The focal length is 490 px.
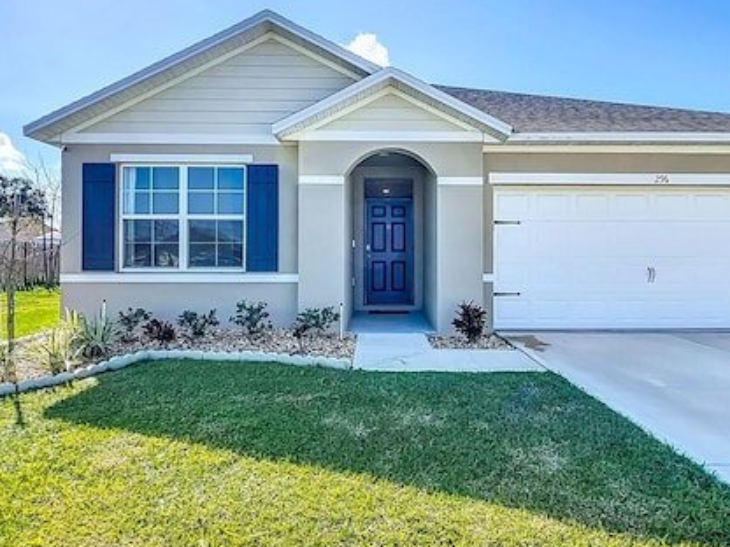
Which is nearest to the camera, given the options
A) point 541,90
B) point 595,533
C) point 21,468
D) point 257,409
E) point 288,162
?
point 595,533

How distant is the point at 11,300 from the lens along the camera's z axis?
672cm

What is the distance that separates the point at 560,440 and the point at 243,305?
5.45m

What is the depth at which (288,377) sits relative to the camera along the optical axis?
5.70 meters

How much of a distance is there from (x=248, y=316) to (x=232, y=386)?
2550mm

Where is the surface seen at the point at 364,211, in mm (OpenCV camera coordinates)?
(5, -1358, 10393)

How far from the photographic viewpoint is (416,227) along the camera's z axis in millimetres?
10250

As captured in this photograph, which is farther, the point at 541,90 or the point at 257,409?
the point at 541,90

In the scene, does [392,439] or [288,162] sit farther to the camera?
[288,162]

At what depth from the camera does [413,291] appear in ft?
34.7

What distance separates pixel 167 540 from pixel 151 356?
428cm

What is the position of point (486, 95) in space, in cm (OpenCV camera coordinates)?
(290, -424, 1126)

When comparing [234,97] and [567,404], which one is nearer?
[567,404]

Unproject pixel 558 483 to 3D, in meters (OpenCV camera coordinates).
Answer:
(1.29, 1.38, 3.22)

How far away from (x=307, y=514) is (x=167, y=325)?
541 cm

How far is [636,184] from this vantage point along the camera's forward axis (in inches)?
327

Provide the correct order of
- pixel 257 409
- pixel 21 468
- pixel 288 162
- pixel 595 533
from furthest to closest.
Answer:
pixel 288 162
pixel 257 409
pixel 21 468
pixel 595 533

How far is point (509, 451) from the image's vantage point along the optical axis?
3704 millimetres

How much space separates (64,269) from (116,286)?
96 centimetres

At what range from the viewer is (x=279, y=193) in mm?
8233

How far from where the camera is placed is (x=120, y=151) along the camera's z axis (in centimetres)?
828

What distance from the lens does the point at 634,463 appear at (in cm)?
346

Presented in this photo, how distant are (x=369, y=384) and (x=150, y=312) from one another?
4.68m
